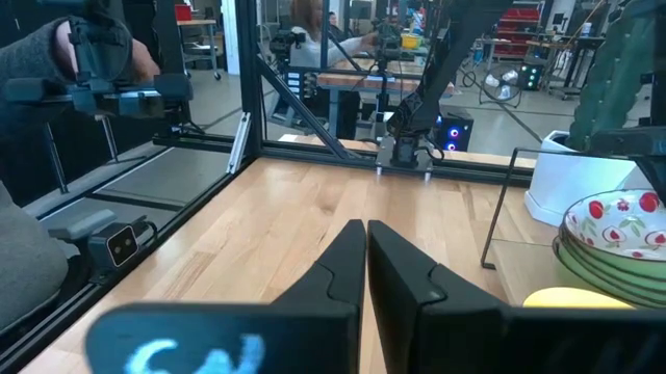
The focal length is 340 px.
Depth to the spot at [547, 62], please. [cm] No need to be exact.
411 centimetres.
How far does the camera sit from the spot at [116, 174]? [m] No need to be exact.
2.65 metres.
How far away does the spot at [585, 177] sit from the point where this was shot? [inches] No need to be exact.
21 inches.
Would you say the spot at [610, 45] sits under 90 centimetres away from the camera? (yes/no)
Yes.
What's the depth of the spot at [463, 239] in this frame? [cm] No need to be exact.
55 centimetres.
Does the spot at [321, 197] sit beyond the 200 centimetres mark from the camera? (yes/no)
No.
